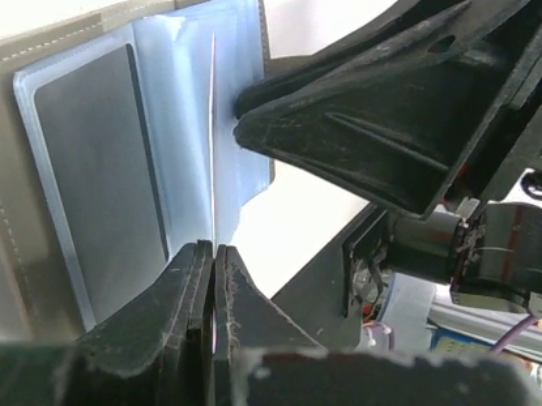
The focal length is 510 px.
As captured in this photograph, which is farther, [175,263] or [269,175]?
[269,175]

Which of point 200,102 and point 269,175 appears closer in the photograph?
point 200,102

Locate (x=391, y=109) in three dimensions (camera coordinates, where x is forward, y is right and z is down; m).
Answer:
(0.193, 0.044, -0.035)

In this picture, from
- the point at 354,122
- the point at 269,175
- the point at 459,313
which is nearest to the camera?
the point at 354,122

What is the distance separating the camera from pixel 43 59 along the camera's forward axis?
0.14 m

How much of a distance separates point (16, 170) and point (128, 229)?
0.05 meters

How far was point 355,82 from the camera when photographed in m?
0.18

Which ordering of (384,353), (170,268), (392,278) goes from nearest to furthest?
(384,353)
(170,268)
(392,278)

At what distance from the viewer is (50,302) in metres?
0.15

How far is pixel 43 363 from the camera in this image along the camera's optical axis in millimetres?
32

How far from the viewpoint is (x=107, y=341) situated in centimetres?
7.4

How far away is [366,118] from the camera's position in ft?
0.64

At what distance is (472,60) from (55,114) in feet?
0.44

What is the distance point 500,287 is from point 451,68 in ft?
0.89

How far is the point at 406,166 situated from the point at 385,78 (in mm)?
36

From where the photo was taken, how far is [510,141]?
0.622 feet

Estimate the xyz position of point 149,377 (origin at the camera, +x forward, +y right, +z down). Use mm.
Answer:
(43, -10, 15)

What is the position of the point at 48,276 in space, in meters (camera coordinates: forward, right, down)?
(0.147, -0.066, 0.022)

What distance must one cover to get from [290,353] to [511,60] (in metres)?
0.17

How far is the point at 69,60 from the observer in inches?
5.49

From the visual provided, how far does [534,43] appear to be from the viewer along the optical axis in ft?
0.55

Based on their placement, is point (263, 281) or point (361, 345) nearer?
point (263, 281)

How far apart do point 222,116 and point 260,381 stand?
187 mm
